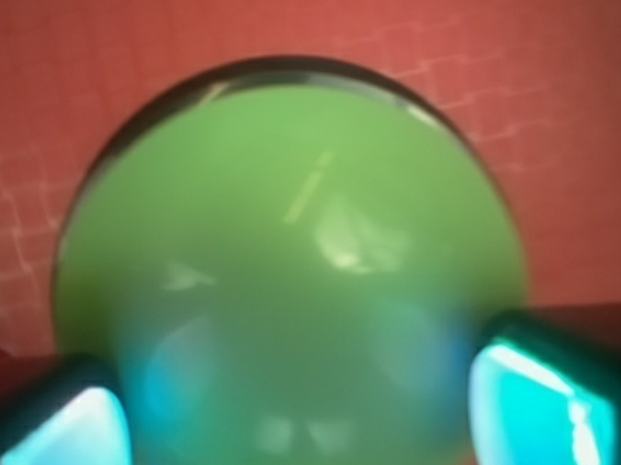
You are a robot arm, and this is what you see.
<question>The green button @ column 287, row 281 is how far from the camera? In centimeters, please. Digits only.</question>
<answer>6.4</answer>
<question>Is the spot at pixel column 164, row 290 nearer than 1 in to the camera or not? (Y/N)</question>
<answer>N</answer>
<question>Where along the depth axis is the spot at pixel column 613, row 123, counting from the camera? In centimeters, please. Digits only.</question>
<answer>9.8</answer>
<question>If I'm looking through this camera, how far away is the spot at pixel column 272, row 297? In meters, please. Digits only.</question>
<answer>0.065</answer>
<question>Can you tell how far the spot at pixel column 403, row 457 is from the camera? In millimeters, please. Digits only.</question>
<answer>69</answer>
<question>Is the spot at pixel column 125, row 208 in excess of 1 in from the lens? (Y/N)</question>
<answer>Y</answer>
